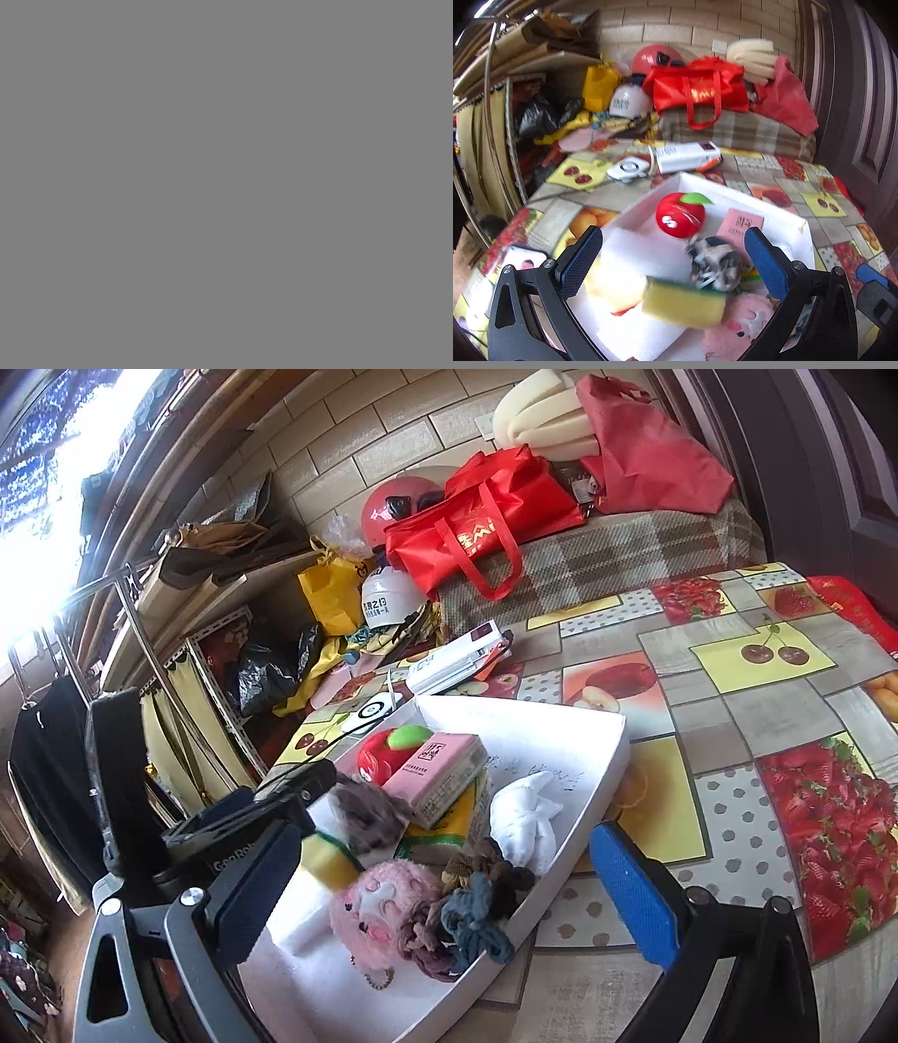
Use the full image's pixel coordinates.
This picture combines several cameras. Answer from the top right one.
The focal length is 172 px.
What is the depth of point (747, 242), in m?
0.101
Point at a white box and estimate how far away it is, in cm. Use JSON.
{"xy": [686, 157], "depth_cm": 38.1}
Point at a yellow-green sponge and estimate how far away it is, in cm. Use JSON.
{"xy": [684, 303], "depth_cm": 9.9}
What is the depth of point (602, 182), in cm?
32.5
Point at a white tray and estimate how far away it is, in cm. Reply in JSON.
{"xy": [798, 225], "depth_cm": 22.0}
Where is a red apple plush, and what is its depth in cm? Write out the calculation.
Pixel: (680, 215)
Edges: (659, 203), (703, 222)
Size in the image = √((703 - 659)² + (222 - 203)²) = 48 px
True size ≈ 6.2 cm
Distance = focal length × true size / size in the image = 172 × 6.2 / 48 = 22.2 cm
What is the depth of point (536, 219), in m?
0.206
